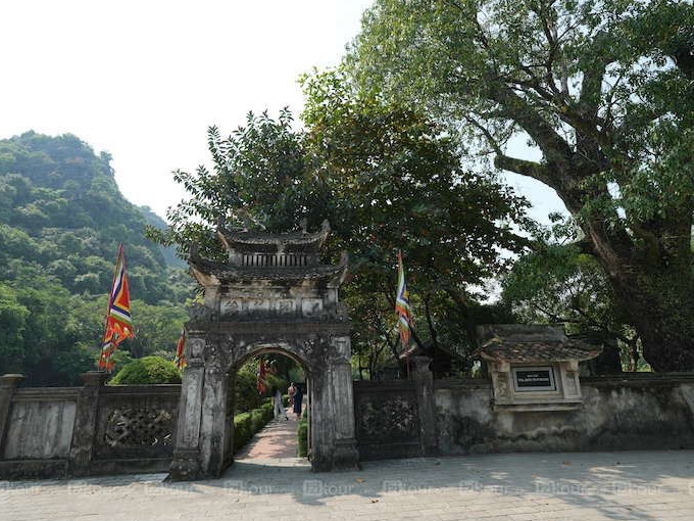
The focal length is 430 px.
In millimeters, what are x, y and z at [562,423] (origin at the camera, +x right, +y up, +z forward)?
(5480, -4143, 10974)

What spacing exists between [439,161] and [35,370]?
5137 centimetres

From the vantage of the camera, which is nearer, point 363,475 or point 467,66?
point 363,475

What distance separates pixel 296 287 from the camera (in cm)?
1025

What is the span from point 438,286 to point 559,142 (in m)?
7.35

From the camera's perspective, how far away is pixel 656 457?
9.99 meters

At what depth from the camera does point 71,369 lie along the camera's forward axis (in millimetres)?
44324

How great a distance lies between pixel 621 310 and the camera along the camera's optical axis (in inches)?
732

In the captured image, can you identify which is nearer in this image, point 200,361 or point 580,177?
point 200,361

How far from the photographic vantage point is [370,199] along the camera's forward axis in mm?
14616

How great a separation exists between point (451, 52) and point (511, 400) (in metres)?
10.2

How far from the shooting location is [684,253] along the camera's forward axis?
13.7 meters

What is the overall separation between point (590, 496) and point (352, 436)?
449 centimetres

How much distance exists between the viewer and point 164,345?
5471 cm

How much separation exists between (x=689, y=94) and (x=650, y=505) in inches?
407

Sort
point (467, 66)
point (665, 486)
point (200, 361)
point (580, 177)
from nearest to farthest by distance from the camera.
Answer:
point (665, 486) → point (200, 361) → point (467, 66) → point (580, 177)

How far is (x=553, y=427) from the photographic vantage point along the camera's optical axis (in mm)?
10935

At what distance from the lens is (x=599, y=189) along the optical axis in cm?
1405

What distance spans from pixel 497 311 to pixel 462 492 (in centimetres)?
1210

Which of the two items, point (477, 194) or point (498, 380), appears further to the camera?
point (477, 194)

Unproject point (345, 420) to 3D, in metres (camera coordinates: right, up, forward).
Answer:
(-0.04, -3.54, 9.40)

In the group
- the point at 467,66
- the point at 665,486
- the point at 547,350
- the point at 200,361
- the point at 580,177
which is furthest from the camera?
the point at 580,177

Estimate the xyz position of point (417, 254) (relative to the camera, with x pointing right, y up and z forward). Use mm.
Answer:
(2306, 183, 13990)
